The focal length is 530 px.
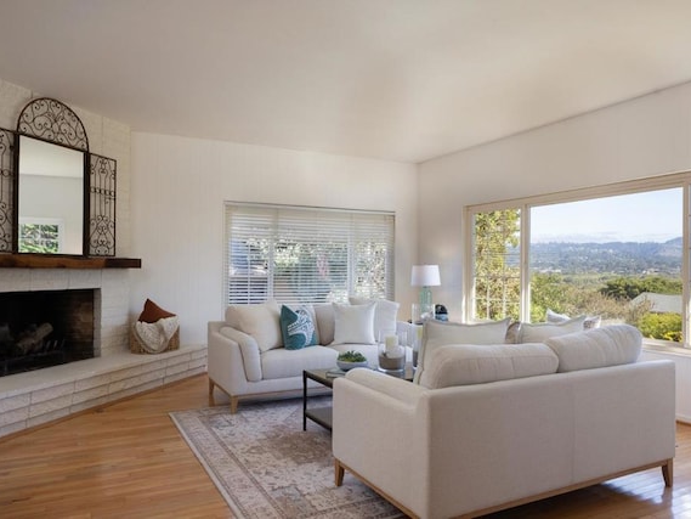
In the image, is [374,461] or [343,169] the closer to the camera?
[374,461]

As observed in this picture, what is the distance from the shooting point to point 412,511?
2.24 meters

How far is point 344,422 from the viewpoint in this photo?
9.04 ft

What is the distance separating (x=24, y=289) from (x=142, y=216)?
1533mm

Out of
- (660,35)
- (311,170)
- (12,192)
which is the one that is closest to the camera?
(660,35)

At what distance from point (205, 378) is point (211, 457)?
2392mm

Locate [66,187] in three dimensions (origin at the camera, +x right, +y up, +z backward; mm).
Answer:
(-2498, 641, -4751)

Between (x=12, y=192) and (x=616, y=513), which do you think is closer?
(x=616, y=513)

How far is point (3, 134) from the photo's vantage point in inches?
165

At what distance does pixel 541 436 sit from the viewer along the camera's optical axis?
2429 mm

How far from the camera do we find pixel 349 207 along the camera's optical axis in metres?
6.88

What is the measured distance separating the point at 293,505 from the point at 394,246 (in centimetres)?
486

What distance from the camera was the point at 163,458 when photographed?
333 cm

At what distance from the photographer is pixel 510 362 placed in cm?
246

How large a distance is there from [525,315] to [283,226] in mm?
2989

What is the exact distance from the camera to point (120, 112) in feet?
16.5

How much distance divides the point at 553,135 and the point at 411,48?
7.97 feet

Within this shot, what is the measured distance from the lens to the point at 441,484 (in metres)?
2.16

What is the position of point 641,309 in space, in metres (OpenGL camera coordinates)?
(2.60, -0.44, -4.66)

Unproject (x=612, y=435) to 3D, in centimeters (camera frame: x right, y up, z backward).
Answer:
(134, -89, -268)

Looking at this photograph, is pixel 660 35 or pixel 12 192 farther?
pixel 12 192

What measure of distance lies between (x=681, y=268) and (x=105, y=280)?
16.9 ft

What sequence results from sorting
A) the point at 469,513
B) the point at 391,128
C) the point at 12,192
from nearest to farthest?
the point at 469,513, the point at 12,192, the point at 391,128
